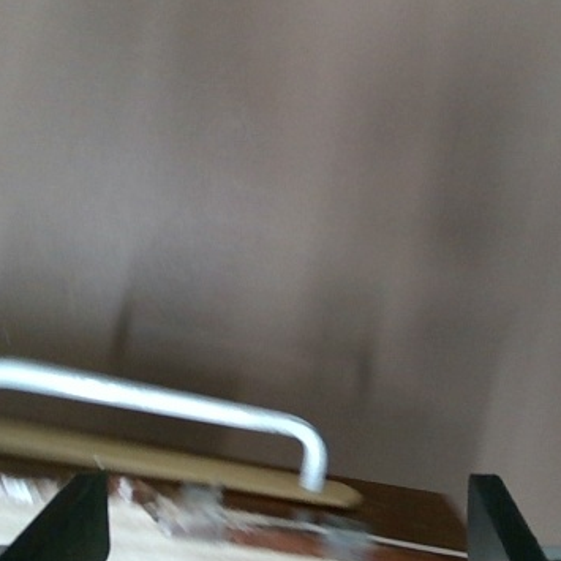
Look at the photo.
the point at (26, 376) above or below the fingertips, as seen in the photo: above
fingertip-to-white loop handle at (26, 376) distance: 232 millimetres
